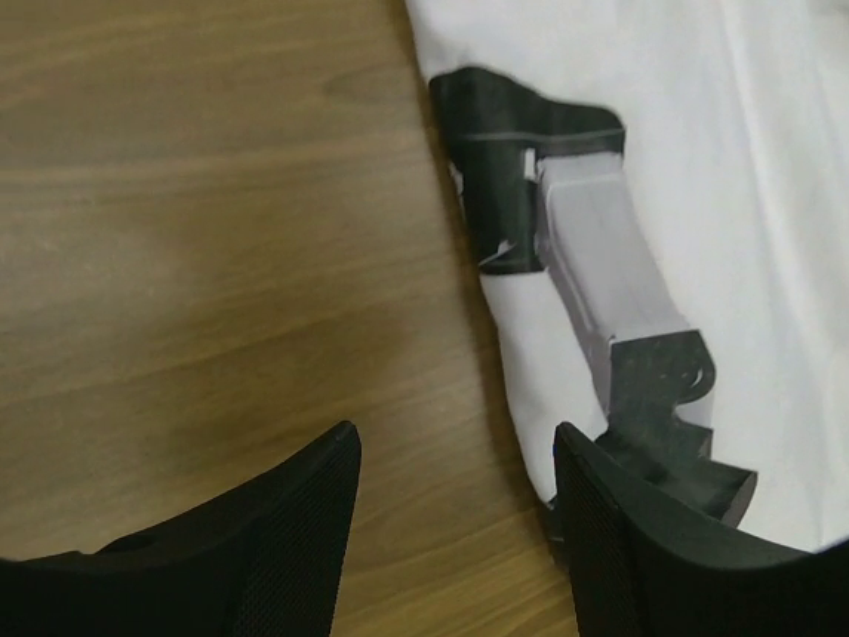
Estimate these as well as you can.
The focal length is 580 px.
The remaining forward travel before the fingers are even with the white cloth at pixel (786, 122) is 13 centimetres.
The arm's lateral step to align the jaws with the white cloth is 13 centimetres right.
